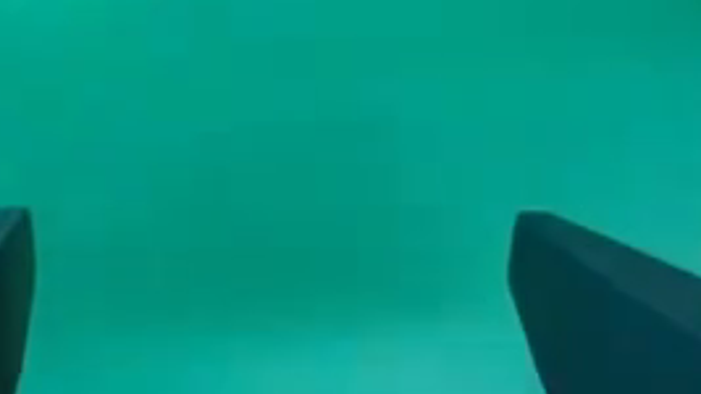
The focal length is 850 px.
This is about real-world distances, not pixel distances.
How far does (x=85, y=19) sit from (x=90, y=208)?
0.071m

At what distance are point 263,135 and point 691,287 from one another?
231 mm

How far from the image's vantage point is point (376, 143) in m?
0.314

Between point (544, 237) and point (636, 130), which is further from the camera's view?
point (636, 130)

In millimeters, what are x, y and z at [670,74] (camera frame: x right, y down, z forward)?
(113, -45, 327)

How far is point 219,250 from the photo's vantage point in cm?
30.8

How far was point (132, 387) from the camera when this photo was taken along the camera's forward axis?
303 mm

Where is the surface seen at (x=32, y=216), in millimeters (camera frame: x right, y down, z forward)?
(-116, 8, 300)

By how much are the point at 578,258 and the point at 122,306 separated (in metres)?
0.234

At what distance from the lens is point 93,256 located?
0.992ft

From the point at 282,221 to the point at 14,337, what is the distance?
0.216 m

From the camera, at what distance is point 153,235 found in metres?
0.305

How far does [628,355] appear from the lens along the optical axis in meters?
0.090

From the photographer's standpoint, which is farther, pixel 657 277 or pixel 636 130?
pixel 636 130

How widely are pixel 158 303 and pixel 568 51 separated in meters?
0.174

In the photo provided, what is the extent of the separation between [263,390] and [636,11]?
0.630ft

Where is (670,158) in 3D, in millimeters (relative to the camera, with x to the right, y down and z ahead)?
(111, -15, 326)

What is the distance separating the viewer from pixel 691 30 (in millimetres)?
328

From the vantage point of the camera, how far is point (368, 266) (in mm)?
313

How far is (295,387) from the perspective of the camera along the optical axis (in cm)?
31.0

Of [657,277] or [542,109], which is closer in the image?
[657,277]
